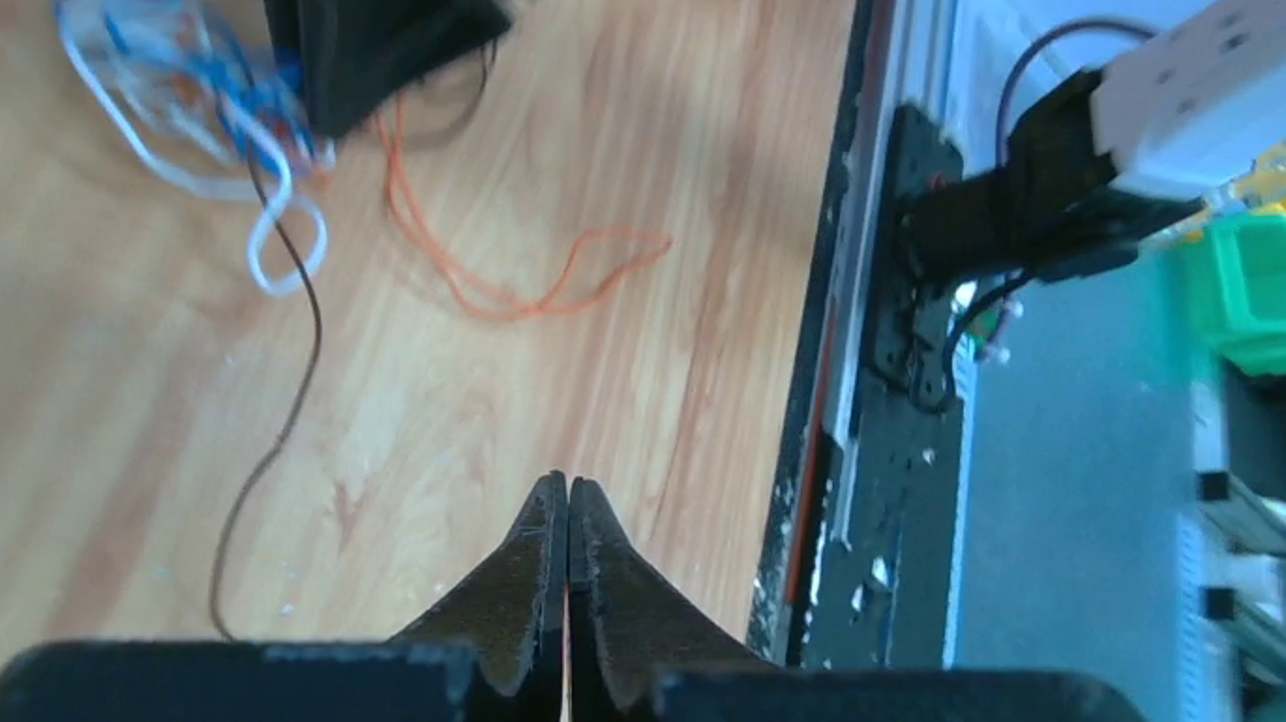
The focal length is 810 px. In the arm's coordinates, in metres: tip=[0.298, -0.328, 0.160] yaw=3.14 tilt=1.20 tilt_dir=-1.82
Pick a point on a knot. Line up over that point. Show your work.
Knot: at (186, 75)
Where the gripper would land: (326, 538)
Offset right in the image ~ -0.063 m
Offset up in the image ~ 0.139 m
Image right, in the arm's axes = (cos(yaw), sin(yaw)) = (cos(3.14), sin(3.14)) = (-1.000, 0.002)
Image up, in the arm's axes = (-sin(yaw), cos(yaw)) = (-0.002, -1.000)
Move = offset right * image right + offset up * image up = -0.063 * (-1.000, 0.002) + 0.139 * (-0.002, -1.000) = (0.063, -0.139) m
Goal = tip + move = (0.298, -0.328) + (0.063, -0.139) = (0.361, -0.467) m
Distance to move = sqrt(0.063**2 + (-0.139)**2) = 0.153 m
Lined up before moving (within 0.02 m)? 0.153 >= 0.02, so no
